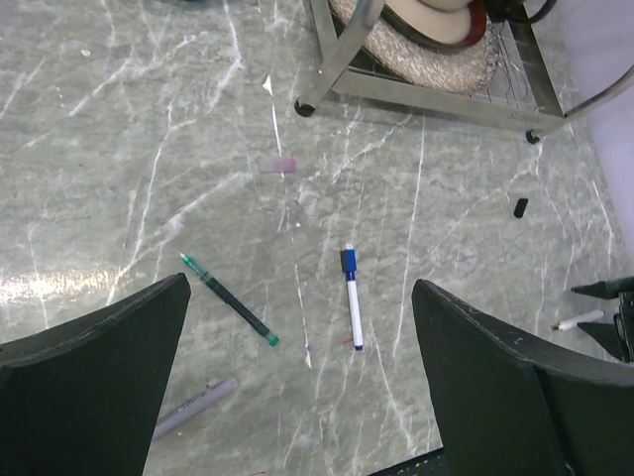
- Suppose a robot must pull the green pen @ (x=203, y=275), not push it, so it ends up further off-centre in the image. Which side of the green pen @ (x=203, y=275) should the gripper hold, left or right?
1: left
2: right
- 1: left
- In image coordinates where x increases rightward, what sign, positive or negative, does the horizontal displacement from the white pen @ (x=349, y=260) to the green pen @ (x=203, y=275) have?
1: negative
2: positive
- 1: negative
